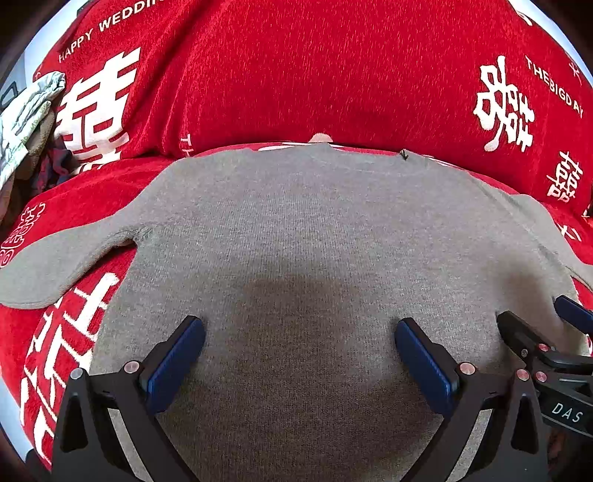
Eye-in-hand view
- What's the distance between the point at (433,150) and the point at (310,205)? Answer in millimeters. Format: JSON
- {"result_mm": 291}
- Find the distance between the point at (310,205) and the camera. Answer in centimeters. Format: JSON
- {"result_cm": 18.3}
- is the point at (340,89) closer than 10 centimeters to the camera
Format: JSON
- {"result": false}
